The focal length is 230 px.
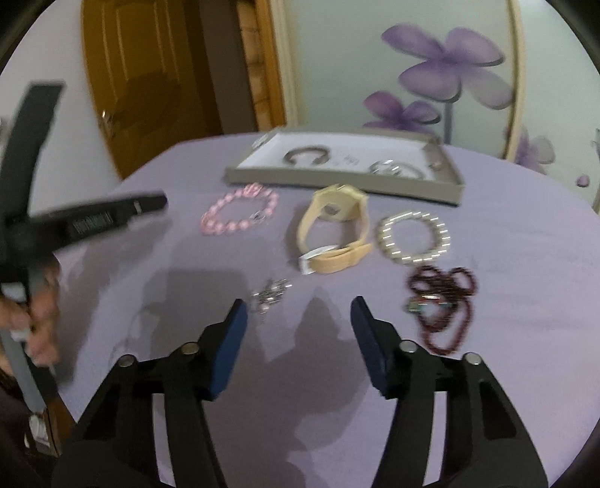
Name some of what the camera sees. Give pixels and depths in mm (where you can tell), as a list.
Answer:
- pearl bracelet [413, 237]
- beige watch [332, 229]: 209 mm

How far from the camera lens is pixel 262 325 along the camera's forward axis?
0.146 m

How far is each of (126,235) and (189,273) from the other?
15.3cm

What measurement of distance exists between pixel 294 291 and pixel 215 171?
0.273 m

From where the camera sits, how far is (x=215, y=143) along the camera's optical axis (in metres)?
0.482

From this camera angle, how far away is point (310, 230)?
21.2cm

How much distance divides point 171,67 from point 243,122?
1.214 metres

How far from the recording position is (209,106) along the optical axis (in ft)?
4.977

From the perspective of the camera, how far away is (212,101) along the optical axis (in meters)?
1.545

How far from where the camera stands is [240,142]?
0.451 metres

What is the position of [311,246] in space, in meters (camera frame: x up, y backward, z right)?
(-0.002, -0.196, 0.010)

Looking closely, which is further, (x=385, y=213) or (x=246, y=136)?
(x=246, y=136)

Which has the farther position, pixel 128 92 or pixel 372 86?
pixel 128 92

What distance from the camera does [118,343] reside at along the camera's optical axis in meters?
0.136

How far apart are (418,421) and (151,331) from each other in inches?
7.20

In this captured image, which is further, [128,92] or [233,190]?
[128,92]

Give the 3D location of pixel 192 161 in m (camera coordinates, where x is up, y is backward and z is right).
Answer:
(0.168, -0.415, -0.217)

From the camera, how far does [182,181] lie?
343 mm
